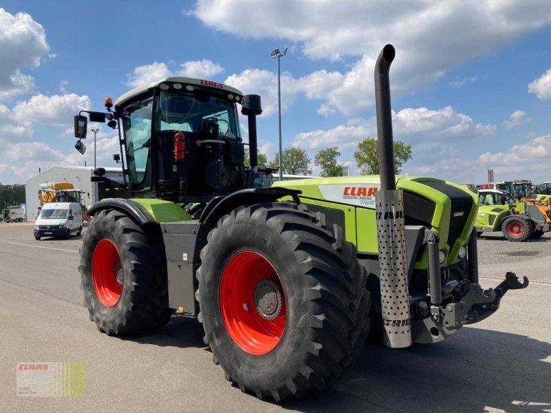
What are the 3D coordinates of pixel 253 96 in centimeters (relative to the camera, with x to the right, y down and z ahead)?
(-30, -147, 583)

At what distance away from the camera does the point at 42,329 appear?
17.9 ft

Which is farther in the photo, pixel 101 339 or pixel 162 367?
pixel 101 339

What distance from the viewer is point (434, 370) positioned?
3.94 metres

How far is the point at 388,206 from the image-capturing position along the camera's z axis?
2.98 m

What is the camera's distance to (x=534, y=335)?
494cm

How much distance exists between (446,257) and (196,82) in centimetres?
351

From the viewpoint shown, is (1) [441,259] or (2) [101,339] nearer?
(1) [441,259]

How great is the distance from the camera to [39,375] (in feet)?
13.2

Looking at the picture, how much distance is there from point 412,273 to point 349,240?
57 cm

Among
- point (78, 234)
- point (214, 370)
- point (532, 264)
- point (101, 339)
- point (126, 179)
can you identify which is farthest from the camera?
point (78, 234)

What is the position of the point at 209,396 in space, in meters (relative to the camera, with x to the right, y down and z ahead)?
(-0.52, 1.50, 3.45)

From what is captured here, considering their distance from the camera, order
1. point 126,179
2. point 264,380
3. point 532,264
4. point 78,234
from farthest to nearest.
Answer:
point 78,234, point 532,264, point 126,179, point 264,380

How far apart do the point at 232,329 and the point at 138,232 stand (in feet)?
6.03

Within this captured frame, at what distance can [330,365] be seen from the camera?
292 cm

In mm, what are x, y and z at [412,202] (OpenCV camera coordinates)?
(1140, -31, 3629)

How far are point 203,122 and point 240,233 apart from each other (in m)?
2.46

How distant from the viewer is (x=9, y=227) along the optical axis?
130 feet

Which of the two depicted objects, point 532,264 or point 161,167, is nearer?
point 161,167

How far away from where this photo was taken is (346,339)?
2.93 meters

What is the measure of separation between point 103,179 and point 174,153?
1822 millimetres

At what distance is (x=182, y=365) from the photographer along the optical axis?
4152mm

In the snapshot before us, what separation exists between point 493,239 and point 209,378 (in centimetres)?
1636
